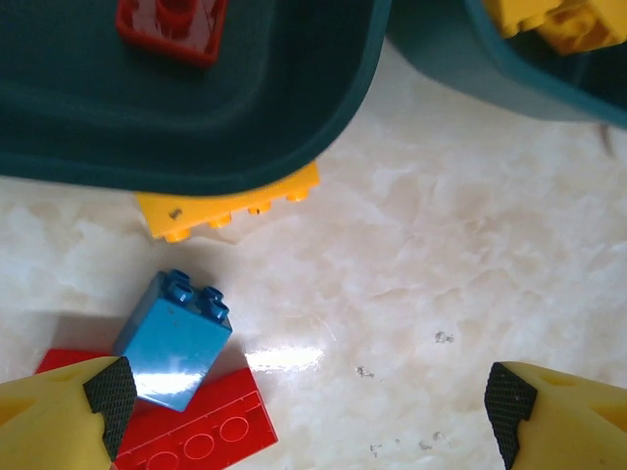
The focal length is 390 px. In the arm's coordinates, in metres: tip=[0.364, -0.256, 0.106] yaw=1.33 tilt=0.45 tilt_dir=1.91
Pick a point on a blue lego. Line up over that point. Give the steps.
Blue lego: at (177, 330)
Where the gripper would land: (234, 274)
Offset right in the image ~ -0.027 m
Offset up in the image ~ -0.010 m
Image right, in the arm's axes = (cos(yaw), sin(yaw)) = (cos(1.33), sin(1.33)) = (0.238, 0.971)
Image up, in the arm's axes = (-sin(yaw), cos(yaw)) = (-0.971, 0.238)
Move = offset right * image right + offset up * image up = -0.027 * (0.238, 0.971) + (-0.010) * (-0.971, 0.238) = (0.003, -0.029) m
Goal = tip + move = (0.364, -0.256) + (0.003, -0.029) = (0.367, -0.285) m
Length of the move = sqrt(0.003**2 + (-0.029)**2) = 0.029 m
Lined up before moving (within 0.02 m)? 0.029 >= 0.02, so no
